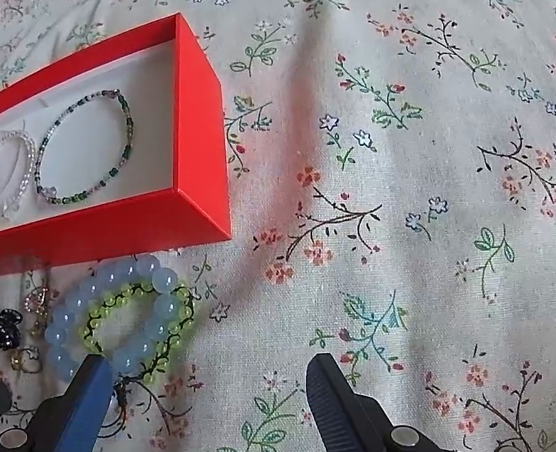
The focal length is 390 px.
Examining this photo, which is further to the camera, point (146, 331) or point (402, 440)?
point (146, 331)

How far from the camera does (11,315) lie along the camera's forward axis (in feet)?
0.610

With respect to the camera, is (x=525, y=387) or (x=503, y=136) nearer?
(x=525, y=387)

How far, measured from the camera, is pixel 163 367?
16.1cm

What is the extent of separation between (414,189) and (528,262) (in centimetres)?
6.7

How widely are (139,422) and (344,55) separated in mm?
216

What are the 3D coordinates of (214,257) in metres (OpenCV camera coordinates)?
(-0.029, 0.015, 0.175)

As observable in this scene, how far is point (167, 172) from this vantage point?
0.479ft

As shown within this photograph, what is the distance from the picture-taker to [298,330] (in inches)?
6.28

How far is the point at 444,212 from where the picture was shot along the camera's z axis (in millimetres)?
168

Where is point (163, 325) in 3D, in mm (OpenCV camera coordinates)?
(-52, 46, 167)

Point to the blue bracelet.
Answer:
[123, 317]

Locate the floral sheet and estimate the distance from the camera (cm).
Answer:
(443,154), 17.6 cm

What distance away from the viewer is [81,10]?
0.269 metres

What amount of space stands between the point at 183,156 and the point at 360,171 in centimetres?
8.5

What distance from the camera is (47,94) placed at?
17.7 cm

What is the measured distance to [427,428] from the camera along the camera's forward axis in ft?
0.448

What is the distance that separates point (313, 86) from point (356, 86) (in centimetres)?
2.3
